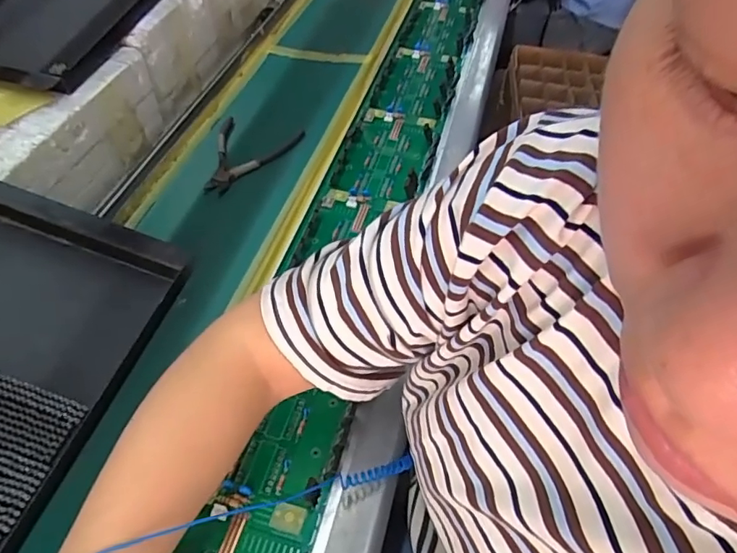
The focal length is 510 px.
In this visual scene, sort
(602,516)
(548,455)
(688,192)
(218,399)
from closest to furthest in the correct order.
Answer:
1. (688,192)
2. (602,516)
3. (548,455)
4. (218,399)

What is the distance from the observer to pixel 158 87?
760 mm

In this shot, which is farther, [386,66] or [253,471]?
[386,66]

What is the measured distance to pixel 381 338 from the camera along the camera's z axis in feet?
1.002

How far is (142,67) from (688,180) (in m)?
0.768

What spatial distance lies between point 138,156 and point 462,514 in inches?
26.87

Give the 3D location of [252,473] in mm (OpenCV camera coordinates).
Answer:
(-94, 160, 414)

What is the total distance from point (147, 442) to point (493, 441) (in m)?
0.204

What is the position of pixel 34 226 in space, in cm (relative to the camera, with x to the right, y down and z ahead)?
(-33.9, -5.0, 51.8)

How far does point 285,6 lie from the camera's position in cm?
89.3

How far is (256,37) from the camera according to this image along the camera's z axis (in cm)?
80.7

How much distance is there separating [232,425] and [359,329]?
110 millimetres

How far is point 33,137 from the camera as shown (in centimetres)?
58.3

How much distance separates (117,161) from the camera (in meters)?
0.710

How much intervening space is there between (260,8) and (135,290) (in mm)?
738

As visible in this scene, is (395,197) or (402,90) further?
(402,90)

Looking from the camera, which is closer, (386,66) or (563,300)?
(563,300)

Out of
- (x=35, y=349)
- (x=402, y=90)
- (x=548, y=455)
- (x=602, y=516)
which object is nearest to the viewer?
(x=602, y=516)

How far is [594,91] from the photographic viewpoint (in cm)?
78.0

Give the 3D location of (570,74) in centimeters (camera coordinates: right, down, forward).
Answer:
(31.7, -31.7, 80.5)

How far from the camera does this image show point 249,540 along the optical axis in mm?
387

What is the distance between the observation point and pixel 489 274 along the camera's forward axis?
258mm

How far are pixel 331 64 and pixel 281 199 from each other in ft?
0.953
